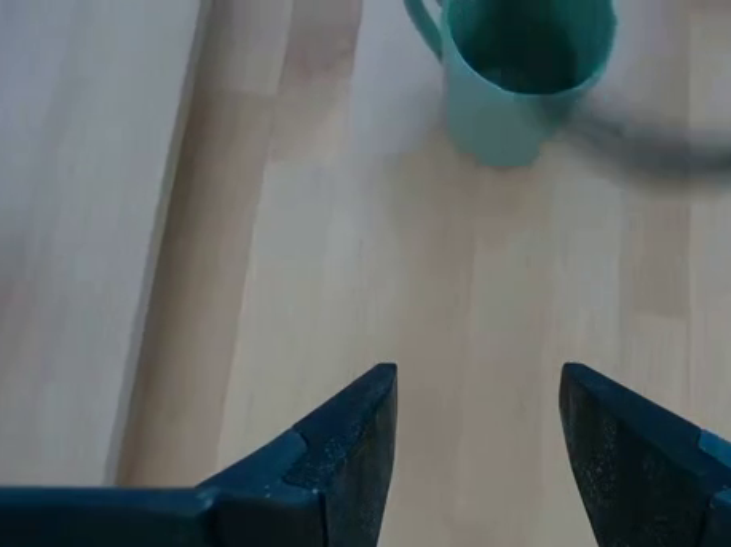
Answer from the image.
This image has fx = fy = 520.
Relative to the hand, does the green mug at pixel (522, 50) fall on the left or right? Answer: Right.
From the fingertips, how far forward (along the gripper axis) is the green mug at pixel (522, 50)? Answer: 26.6 cm.
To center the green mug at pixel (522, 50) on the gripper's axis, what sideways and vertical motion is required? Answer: 4.9 cm right, 8.9 cm up.
